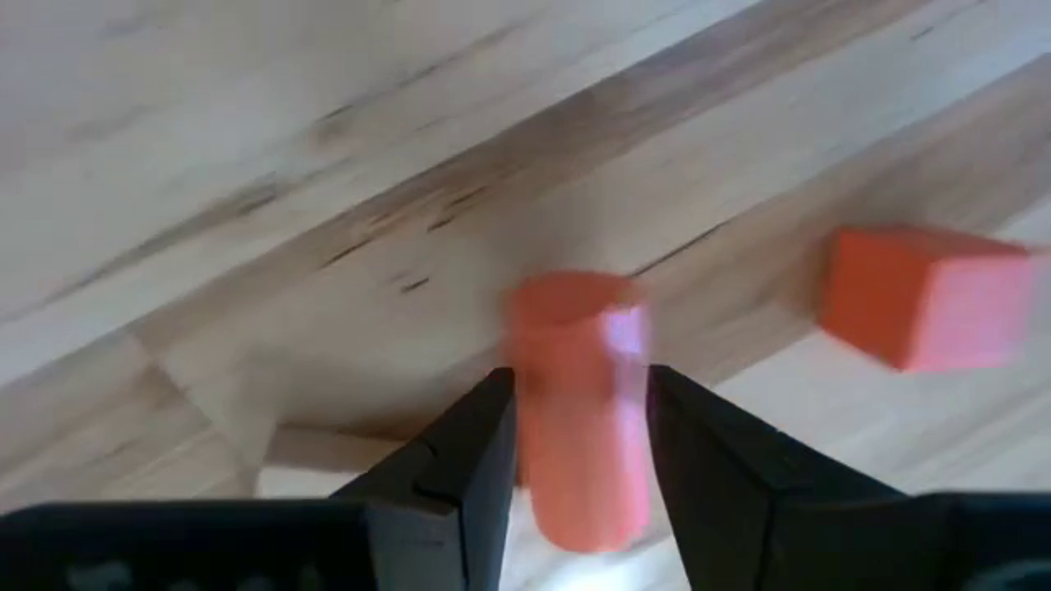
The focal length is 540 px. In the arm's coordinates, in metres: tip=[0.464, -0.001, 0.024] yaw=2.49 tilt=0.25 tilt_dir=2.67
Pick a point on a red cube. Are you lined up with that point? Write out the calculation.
Red cube: pixel (923, 296)
Where the gripper would land: (580, 380)
Gap right in the image ≈ 0.087 m
Gap up in the image ≈ 0.013 m
Image right, in the arm's axes = (cos(yaw), sin(yaw)) = (cos(2.49), sin(2.49)) = (-0.795, 0.606)
Image up, in the arm's axes = (-sin(yaw), cos(yaw)) = (-0.606, -0.795)
Move = gap right × image right + gap up × image up = 0.087 × (-0.795, 0.606) + 0.013 × (-0.606, -0.795) = (-0.077, 0.042) m
New position = tip + move = (0.464, -0.001) + (-0.077, 0.042) = (0.387, 0.041) m
Distance to move = √((-0.077)² + 0.042²) = 0.088 m
Lined up (within 0.02 m)? 0.088 ≥ 0.02, so no
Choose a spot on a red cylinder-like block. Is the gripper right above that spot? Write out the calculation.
Red cylinder-like block: pixel (573, 430)
Where the gripper would land: (580, 380)
Gap right in the image ≈ -0.001 m
Gap up in the image ≈ -0.012 m
Image right, in the arm's axes = (cos(yaw), sin(yaw)) = (cos(2.49), sin(2.49)) = (-0.795, 0.606)
Image up, in the arm's axes = (-sin(yaw), cos(yaw)) = (-0.606, -0.795)
Move = gap right × image right + gap up × image up = -0.001 × (-0.795, 0.606) + (-0.012) × (-0.606, -0.795) = (0.008, 0.009) m
New position = tip + move = (0.464, -0.001) + (0.008, 0.009) = (0.472, 0.008) m
Distance to move = √(0.008² + 0.009²) = 0.012 m
Lined up (within 0.02 m)? 0.012 < 0.02, so yes
